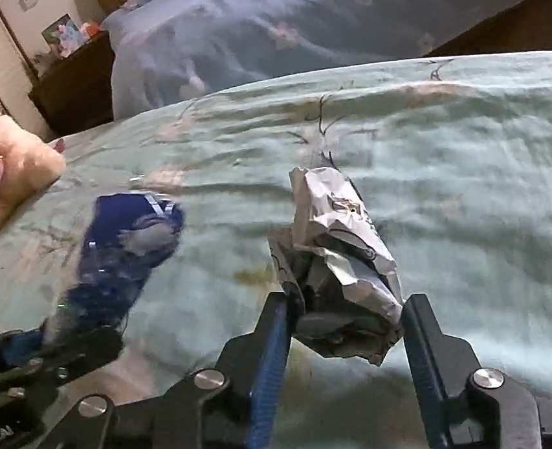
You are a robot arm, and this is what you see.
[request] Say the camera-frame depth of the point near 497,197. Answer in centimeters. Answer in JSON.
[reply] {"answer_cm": 17.6}
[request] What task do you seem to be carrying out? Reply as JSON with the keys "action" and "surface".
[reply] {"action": "picking up or putting down a crumpled silvery-white item", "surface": "pale green patterned cloth"}
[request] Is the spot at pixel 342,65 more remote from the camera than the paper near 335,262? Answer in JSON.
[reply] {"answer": true}
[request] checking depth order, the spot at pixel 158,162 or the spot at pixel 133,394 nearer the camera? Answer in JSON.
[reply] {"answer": "spot at pixel 133,394"}
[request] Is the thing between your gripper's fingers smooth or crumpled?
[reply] Crumpled
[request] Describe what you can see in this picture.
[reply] A black two-fingered gripper is around a crumpled silvery-white wrapper or piece of paper above a pale green patterned cloth, with a dark blue object at the left and part of a pinkish plush-looking thing at the left edge.
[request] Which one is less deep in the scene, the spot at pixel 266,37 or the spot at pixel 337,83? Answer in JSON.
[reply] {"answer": "spot at pixel 337,83"}
